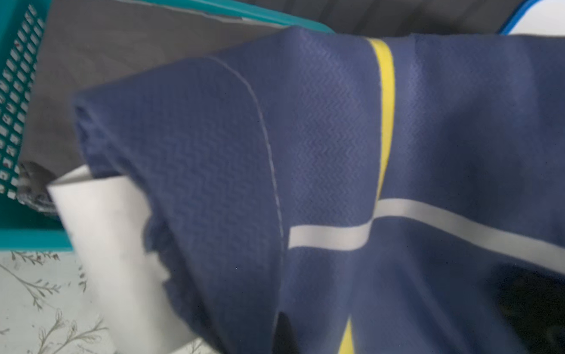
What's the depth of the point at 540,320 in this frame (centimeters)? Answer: 10.1 cm
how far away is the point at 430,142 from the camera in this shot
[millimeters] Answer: 122 mm
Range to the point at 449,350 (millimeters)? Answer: 134 mm
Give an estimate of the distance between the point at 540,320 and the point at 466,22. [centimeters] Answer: 43.7 cm
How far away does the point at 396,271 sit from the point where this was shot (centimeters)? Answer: 13.8 cm
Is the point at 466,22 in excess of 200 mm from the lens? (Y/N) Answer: Y
